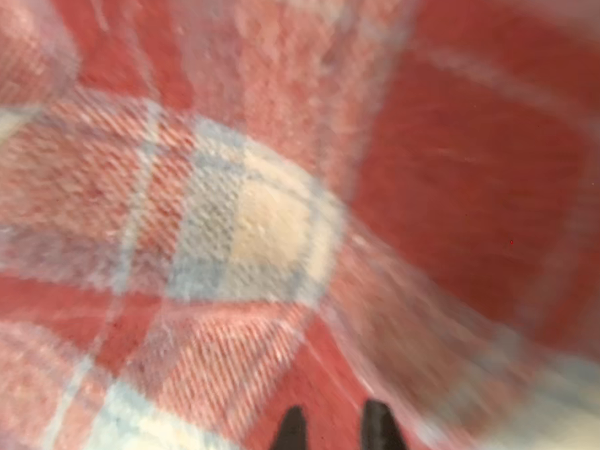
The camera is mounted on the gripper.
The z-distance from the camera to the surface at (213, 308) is 14.6 cm.
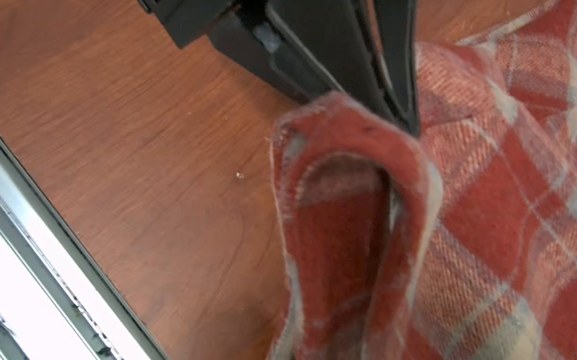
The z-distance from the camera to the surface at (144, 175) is 18.7 cm.
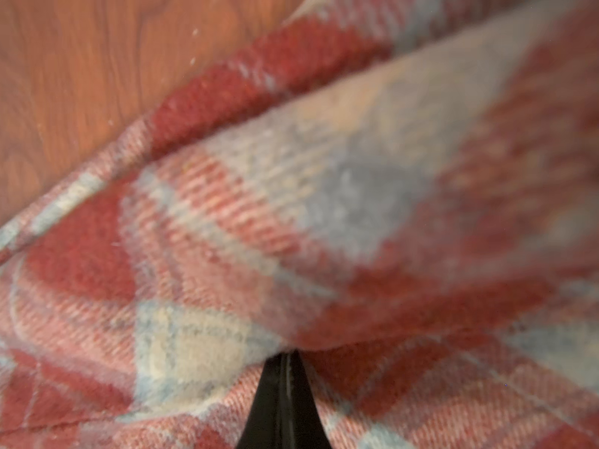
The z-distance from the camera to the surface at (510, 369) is 7.8 cm.
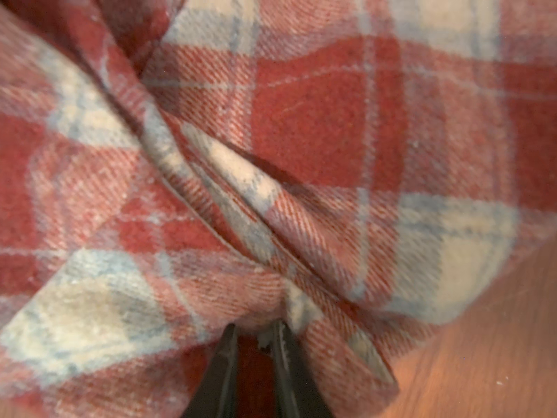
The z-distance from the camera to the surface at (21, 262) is 7.3 cm.
